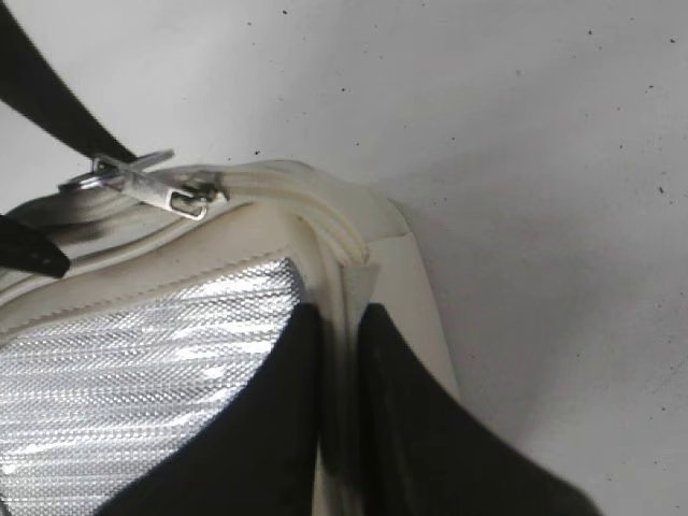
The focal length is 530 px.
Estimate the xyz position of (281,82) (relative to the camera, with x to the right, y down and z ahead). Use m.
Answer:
(-0.031, -0.075, 0.254)

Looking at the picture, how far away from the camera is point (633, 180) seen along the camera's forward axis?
0.213 meters

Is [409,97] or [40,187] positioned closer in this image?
[409,97]

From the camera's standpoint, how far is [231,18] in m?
0.260

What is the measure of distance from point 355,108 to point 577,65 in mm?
95

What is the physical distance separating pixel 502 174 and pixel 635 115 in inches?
2.16

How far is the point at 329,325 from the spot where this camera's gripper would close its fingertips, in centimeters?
1.2

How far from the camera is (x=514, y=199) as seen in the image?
22.7 centimetres

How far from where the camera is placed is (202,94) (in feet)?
0.874

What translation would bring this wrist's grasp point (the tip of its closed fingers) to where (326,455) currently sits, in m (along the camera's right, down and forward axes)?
(-0.003, 0.017, -0.017)

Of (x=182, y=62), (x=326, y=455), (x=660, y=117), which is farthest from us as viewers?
(x=182, y=62)

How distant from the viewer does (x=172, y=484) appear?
0.060m

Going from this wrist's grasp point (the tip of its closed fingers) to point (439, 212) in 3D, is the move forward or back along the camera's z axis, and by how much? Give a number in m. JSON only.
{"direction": "forward", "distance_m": 0.116}

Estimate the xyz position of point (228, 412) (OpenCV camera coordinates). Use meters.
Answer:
(-0.017, 0.026, 0.078)

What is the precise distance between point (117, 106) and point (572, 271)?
0.782 ft

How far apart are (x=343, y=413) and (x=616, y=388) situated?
0.535ft

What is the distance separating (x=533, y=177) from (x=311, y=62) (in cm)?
11.4

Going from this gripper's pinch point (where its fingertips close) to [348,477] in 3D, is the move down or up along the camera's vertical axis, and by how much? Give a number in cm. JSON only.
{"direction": "down", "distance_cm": 2.2}

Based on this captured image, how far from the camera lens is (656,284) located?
8.39 inches

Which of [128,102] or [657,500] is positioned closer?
[657,500]

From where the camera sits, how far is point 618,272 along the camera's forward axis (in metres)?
0.217

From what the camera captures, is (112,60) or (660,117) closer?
(660,117)

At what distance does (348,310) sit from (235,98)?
180 millimetres

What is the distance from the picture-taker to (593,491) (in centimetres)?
22.5

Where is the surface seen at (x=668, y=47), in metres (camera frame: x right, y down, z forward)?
(0.126, -0.074, 0.207)

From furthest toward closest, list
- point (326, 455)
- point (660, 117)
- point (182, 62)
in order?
point (182, 62)
point (660, 117)
point (326, 455)

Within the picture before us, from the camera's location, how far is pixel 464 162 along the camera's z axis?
23.2 cm
